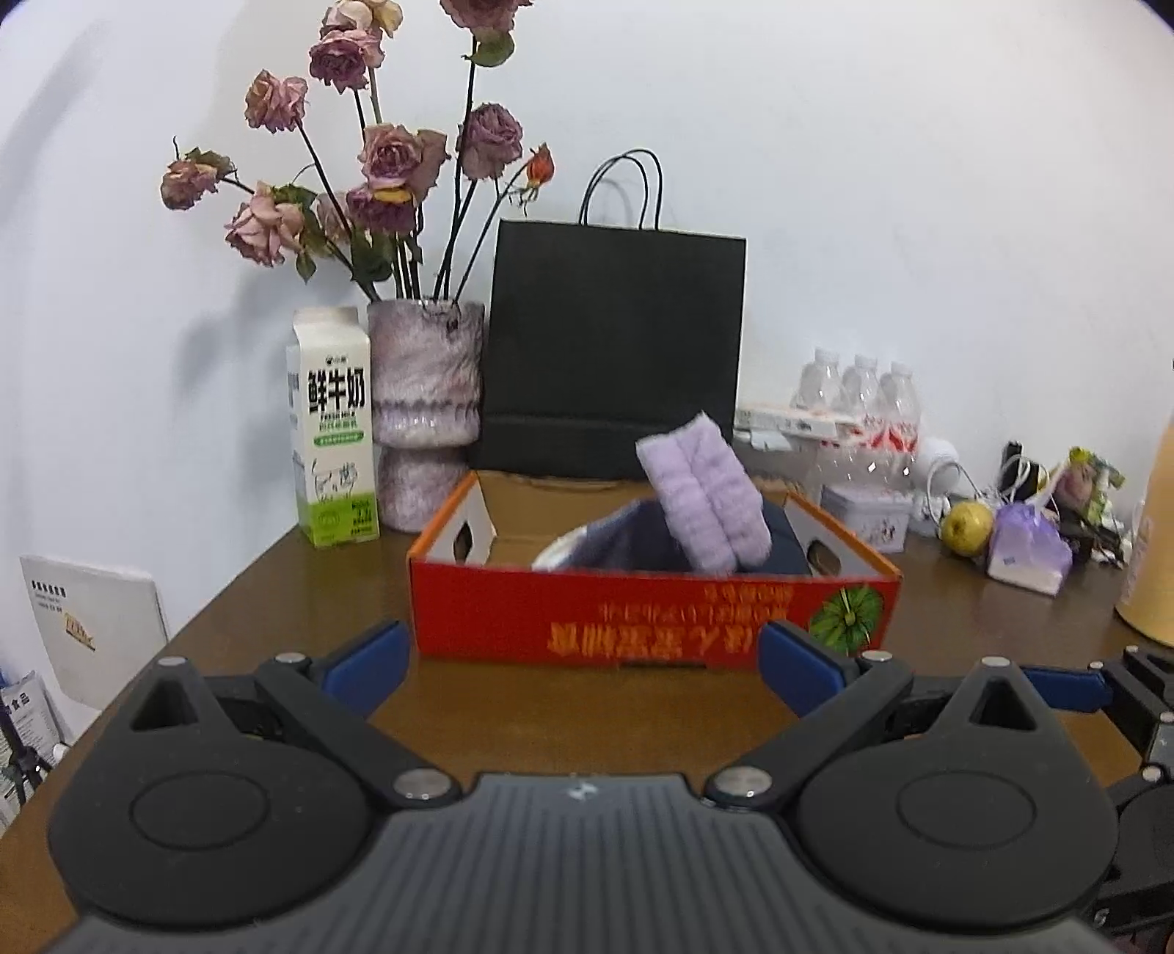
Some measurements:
Suppose the robot's fingers can barely span the vase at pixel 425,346. Would they span the black paper bag at pixel 613,329? No.
Would a photo of the black paper bag at pixel 613,329 taken from the same distance as one of the vase show it smaller? No.
If the camera pans right, will the milk carton at pixel 328,359 drift toward the middle of the frame? No.
Nudging the milk carton at pixel 328,359 so it sits further from the image's vertical centre line means moving it which way, right or left? Left.
